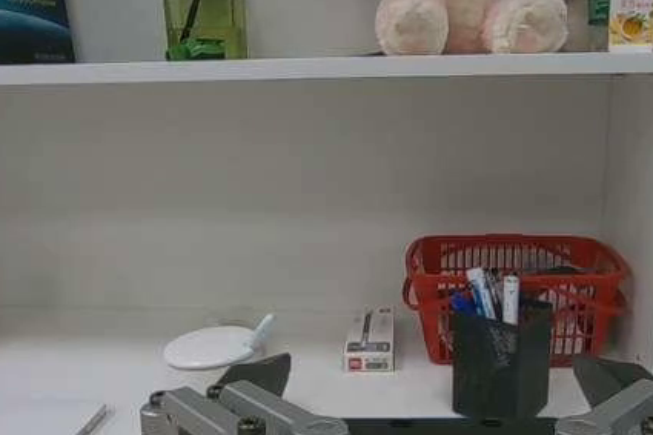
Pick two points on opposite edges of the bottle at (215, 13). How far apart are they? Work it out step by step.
Real size ≈ 9.8 cm
Edges: (166, 16), (245, 12)
Apparent size = √((245 - 166)² + (16 - 12)²) = 79 px
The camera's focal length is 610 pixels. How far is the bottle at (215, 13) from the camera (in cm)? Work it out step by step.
Depth = focal length × real size / apparent size = 610 × 9.8 / 79 = 75.7 cm
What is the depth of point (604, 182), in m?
0.80
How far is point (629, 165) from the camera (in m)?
0.69
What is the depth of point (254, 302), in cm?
88.1
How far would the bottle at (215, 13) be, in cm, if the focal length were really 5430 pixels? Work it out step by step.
Depth = focal length × real size / apparent size = 5430 × 9.8 / 79 = 673.6 cm
